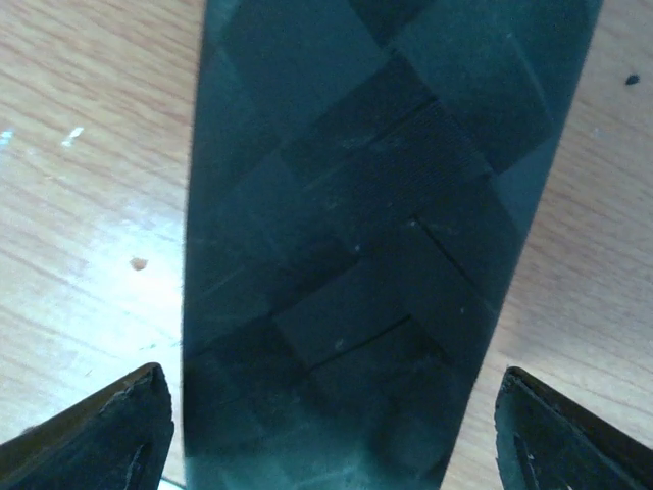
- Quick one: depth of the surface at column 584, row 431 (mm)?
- 63 mm, roughly.
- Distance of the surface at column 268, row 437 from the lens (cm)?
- Estimated at 7.6 cm.
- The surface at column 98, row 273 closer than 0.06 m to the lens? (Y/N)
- N
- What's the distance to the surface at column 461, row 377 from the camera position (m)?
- Maybe 0.065 m.
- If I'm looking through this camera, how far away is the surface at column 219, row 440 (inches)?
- I'd estimate 3.2 in.
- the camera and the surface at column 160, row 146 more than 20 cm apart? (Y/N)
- N
